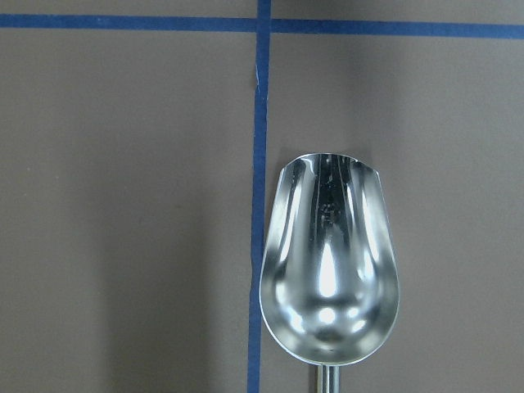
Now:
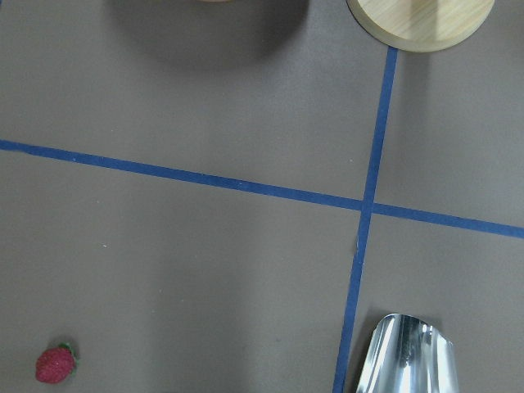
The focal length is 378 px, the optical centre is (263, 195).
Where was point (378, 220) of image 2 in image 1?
[279, 41]
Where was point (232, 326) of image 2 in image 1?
[123, 197]
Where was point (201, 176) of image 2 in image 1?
[50, 18]
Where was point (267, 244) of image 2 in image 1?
[146, 92]
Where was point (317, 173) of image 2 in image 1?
out of view
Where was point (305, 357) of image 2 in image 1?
[214, 220]
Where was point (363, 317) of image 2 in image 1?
[274, 164]
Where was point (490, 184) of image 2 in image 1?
out of view
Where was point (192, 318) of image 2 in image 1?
[74, 194]
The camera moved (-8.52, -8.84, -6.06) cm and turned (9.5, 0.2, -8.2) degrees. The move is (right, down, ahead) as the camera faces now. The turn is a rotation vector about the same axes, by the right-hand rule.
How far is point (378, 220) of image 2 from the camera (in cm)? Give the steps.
Match in image 1: (279, 41)
Lens distortion: small
With the camera's turn undone = (279, 41) rotated by (-9.5, -0.2, 8.2) degrees = (293, 113)
Shift in y = 113 − 220 = -107 px
Pixels from centre = 113 − 195 = -82 px
Depth = (focal length × move down − pixels from centre × move ahead) / shift = (378 × (-8.84) − (-82) × (-6.06)) / (-107) = (-3341.52 − 496.92) / (-107) = -3838.44 / (-107) = 35.9 cm
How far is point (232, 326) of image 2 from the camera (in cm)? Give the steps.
Match in image 1: (123, 197)
Lens distortion: small
With the camera's turn undone = (123, 197) rotated by (-9.5, -0.2, 8.2) degrees = (117, 240)
Shift in x = 117 − 232 = -115 px
Pixels from centre = 117 − 263 = -146 px
Depth = (focal length × move right − pixels from centre × move ahead) / shift = (378 × (-8.52) − (-146) × (-6.06)) / (-115) = (-3220.56 − 884.76) / (-115) = -4105.32 / (-115) = 35.7 cm
